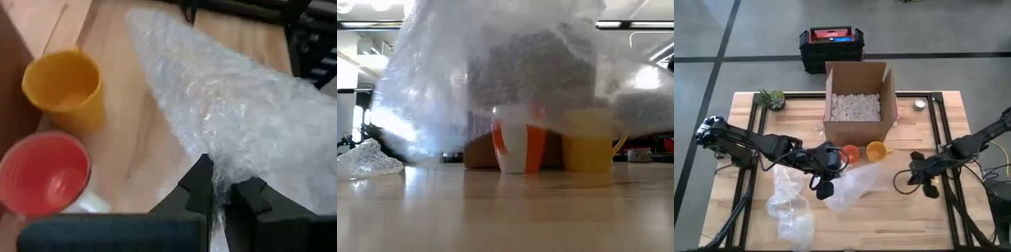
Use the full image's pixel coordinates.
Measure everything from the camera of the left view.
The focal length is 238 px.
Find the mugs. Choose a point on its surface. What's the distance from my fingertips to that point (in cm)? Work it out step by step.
Where the fingertips would meet: pixel (214, 164), depth ≈ 11.0 cm
Mugs: pixel (63, 88), depth ≈ 35.8 cm
Forward = object depth - fingertip depth = 35.8 - 11.0 = 24.8 cm
Right of the fingertips ≈ -20.8 cm
Down from the fingertips ≈ -7.2 cm
Total distance = √(forward² + right² + down²) = √(24.8² + (-20.8)² + (-7.2)²) = 33.2 cm
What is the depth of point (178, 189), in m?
0.070
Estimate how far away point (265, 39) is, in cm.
53.4
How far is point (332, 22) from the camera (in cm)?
57.7
